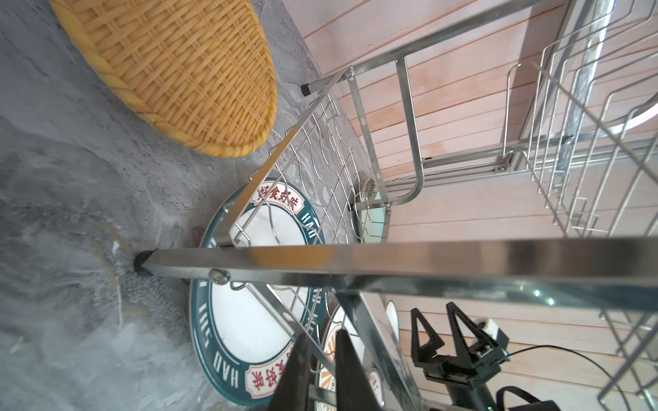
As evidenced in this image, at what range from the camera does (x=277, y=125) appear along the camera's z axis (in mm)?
295

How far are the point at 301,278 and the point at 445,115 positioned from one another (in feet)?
2.006

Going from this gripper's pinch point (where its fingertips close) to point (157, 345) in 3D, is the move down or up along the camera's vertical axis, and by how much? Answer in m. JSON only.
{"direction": "down", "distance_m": 0.034}

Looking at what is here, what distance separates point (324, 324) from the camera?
1.143ft

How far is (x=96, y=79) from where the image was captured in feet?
0.468

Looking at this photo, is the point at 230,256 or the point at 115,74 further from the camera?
the point at 115,74

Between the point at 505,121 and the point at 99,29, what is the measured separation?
28.71 inches

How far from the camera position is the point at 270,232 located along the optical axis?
258mm

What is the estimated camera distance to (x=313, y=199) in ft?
1.175

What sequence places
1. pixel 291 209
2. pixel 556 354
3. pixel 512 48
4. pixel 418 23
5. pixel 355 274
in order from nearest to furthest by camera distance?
1. pixel 355 274
2. pixel 291 209
3. pixel 418 23
4. pixel 512 48
5. pixel 556 354

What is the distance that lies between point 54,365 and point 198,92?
18.4 cm

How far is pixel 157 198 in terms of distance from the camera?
0.539ft

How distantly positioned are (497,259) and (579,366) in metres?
0.795

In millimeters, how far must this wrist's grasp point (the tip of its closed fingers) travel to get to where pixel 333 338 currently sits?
284

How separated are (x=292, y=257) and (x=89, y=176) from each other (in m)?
0.135

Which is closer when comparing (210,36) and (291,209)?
(210,36)

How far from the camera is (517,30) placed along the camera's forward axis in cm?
38.2

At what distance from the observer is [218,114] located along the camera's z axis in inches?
8.01

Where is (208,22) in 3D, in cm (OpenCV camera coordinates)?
(-10.2, -15.8, 20.6)

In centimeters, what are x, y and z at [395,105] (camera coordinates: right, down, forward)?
(17.0, -23.0, 53.4)

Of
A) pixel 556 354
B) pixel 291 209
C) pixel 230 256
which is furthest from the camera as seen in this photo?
pixel 556 354

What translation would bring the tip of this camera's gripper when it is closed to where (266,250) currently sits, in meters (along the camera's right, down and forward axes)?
(-0.024, -0.035, 0.008)

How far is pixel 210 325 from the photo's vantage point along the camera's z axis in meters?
0.183

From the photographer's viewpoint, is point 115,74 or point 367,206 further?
point 367,206

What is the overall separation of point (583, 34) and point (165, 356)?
0.632 meters

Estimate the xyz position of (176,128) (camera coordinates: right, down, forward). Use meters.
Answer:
(-0.101, -0.054, 0.159)

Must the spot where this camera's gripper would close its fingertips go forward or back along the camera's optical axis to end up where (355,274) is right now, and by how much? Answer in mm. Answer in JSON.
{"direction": "back", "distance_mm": 19}
